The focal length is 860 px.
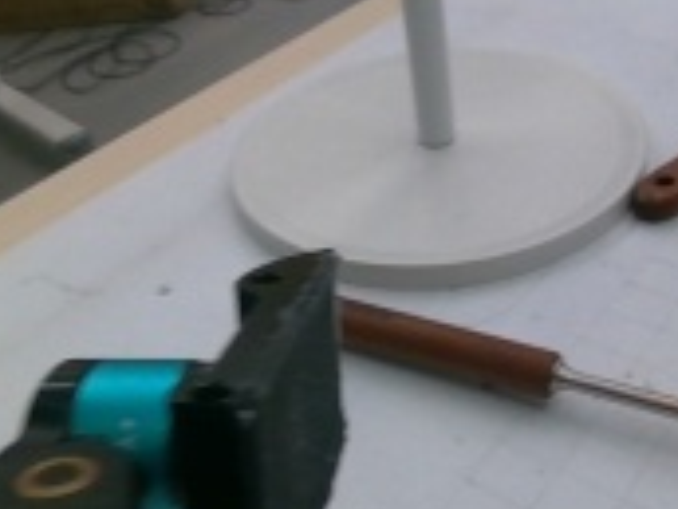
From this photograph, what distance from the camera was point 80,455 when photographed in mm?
72

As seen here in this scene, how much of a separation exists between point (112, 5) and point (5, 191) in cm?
76.3

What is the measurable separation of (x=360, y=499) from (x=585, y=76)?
0.288m

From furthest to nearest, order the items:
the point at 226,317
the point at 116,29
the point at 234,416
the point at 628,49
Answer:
the point at 116,29
the point at 628,49
the point at 226,317
the point at 234,416

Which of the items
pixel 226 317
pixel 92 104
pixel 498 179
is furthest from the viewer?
pixel 92 104

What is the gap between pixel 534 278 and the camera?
0.354 m

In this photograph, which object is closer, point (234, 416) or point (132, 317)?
point (234, 416)

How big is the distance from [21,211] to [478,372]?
10.61 inches

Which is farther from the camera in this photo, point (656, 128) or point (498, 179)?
point (656, 128)

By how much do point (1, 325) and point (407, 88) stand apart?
0.239 m

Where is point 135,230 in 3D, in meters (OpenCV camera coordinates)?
(-0.095, -0.011, 0.430)

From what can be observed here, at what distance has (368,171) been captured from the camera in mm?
420

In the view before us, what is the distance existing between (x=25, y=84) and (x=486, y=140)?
1.932 meters

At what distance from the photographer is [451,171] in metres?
0.409

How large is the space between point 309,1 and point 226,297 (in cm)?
208.2

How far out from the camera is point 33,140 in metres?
1.838

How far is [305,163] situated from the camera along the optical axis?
0.435 meters

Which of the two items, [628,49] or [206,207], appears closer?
[206,207]

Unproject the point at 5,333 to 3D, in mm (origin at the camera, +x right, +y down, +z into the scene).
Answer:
(-138, 34, 384)

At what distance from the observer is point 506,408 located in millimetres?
301

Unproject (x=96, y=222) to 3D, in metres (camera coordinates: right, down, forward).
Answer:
(-0.116, -0.015, 0.442)

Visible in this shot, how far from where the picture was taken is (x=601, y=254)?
14.14 inches

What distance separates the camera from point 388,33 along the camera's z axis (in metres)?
0.571
